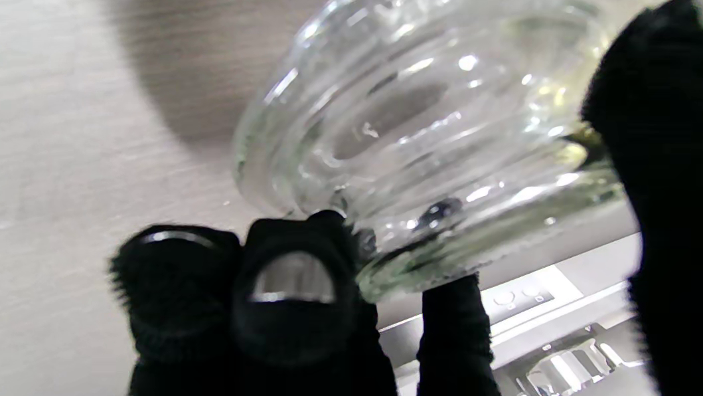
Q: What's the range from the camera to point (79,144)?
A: 9.8 cm
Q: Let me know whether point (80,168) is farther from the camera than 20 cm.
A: nope
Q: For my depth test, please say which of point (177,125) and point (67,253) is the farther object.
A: point (67,253)
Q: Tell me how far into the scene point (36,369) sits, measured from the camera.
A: 20.1 cm
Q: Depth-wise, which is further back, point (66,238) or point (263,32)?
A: point (66,238)
